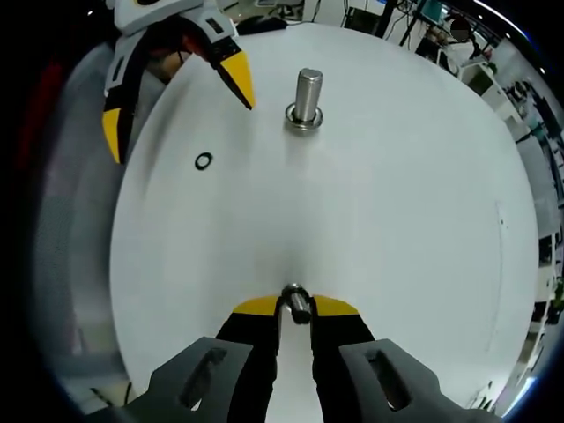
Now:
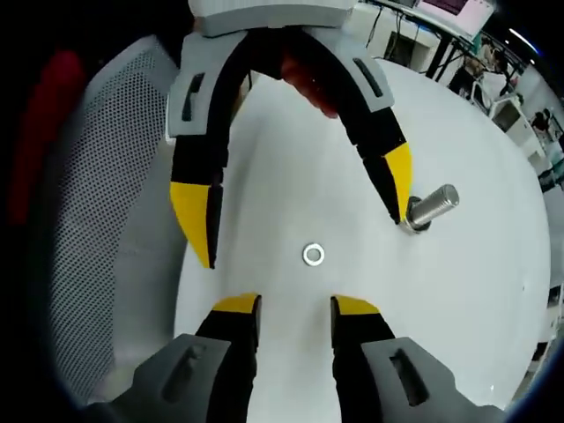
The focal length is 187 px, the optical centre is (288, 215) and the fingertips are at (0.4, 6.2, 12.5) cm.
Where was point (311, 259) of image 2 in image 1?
[201, 165]
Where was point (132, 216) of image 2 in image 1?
[89, 165]
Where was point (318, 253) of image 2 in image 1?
[208, 159]
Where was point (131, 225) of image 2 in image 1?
[88, 174]
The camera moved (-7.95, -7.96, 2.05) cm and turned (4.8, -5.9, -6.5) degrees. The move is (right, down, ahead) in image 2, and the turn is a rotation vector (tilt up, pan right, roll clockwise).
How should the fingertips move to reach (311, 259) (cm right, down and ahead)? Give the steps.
Match in image 1: (201, 165)
Lens distortion: too large to triangulate
Depth by eye ≈ 15.4 cm
Right of the camera = (x − centre x) × depth / focal length = (311 − 288) × 15.4 / 187 = 1.9 cm
Down from the camera = (y − centre y) × depth / focal length = (259 − 215) × 15.4 / 187 = 3.6 cm
Offset = (right, down, depth) − fingertips = (1.9, 3.6, 15.4) − (0.4, 6.2, 12.5) = (1.5, -2.6, 2.9) cm
Between the fingers? no
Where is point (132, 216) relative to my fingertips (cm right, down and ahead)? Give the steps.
Match in image 1: (89, 165)
Lens distortion: too large to triangulate
Depth by eye ≈ 13.7 cm
Right of the camera ≈ -15.4 cm
Down from the camera ≈ 0.1 cm
Offset = (right, down, depth) − fingertips = (-15.4, 0.1, 13.7) − (0.4, 6.2, 12.5) = (-15.8, -6.1, 1.2) cm
Between the fingers? no
